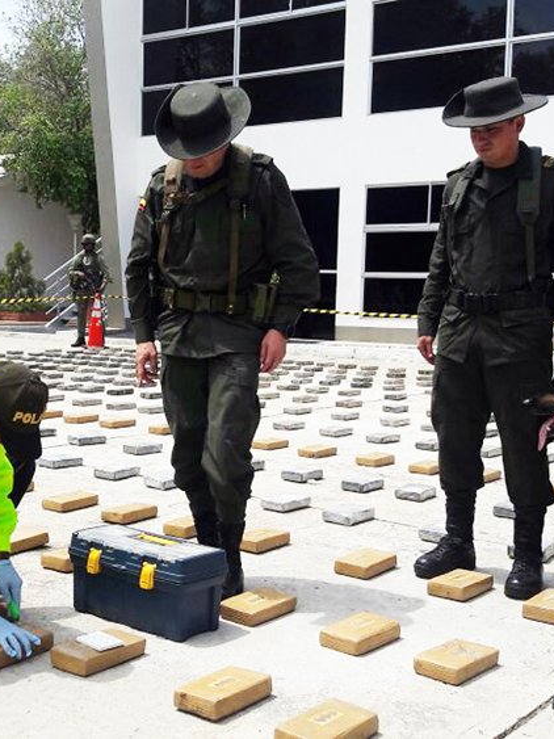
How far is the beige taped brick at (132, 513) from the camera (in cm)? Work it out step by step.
Edge pixels: (100, 517), (158, 510)
True span ≈ 31.6 cm
Apparent span = √((158 - 100)² + (517 - 510)²) = 58 px
Focal length ≈ 1020 px
Depth = focal length · true span / apparent span = 1020 · 31.6 / 58 = 555.7 cm
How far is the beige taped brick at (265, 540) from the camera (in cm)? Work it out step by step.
Edge pixels: (241, 541), (290, 541)
True span ≈ 24.6 cm
Apparent span = 290 - 241 = 49 px
Depth = focal length · true span / apparent span = 1020 · 24.6 / 49 = 512.1 cm
